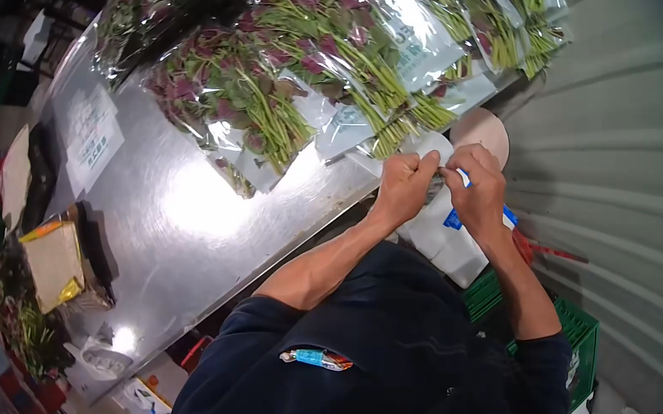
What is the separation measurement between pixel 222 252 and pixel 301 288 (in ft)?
1.002

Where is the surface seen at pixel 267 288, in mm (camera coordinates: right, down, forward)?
(-86, 107, 329)

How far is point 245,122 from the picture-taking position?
462 mm

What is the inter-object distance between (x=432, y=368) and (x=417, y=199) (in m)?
0.189

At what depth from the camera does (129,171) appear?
0.534m

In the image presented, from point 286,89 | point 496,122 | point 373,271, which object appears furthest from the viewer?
point 496,122

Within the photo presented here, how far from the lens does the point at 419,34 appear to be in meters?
0.388

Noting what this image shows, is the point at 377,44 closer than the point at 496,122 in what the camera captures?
Yes

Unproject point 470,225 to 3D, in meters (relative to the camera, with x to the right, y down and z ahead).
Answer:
(0.174, 0.022, 0.297)

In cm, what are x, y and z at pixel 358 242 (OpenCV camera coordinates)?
(3.2, 4.2, 31.3)

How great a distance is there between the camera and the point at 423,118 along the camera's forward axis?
48.7 cm

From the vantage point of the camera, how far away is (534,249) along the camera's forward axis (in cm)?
112.0

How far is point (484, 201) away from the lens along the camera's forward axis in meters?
0.270

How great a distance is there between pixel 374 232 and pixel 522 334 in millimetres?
268

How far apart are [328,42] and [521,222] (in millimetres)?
1460

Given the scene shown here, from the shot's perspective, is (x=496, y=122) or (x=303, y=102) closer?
(x=303, y=102)

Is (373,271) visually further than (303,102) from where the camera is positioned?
No

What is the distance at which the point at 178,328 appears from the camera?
1.854ft

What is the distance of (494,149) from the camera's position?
0.880 meters

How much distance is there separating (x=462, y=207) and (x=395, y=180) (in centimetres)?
9.3

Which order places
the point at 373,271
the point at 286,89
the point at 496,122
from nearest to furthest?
1. the point at 373,271
2. the point at 286,89
3. the point at 496,122

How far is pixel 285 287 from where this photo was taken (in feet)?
1.052

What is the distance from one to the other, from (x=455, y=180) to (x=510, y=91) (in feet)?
2.510
